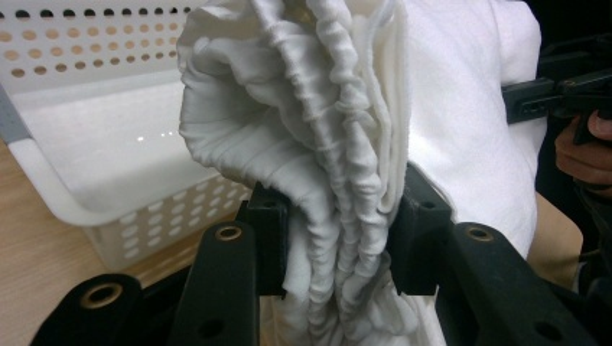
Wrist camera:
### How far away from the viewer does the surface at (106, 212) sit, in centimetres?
15.1 cm

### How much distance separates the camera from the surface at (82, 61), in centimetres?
28.3 cm

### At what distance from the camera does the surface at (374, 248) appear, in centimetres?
8.5 cm

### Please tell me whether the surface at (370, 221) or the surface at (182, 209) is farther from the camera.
the surface at (182, 209)

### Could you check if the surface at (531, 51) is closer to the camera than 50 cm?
yes

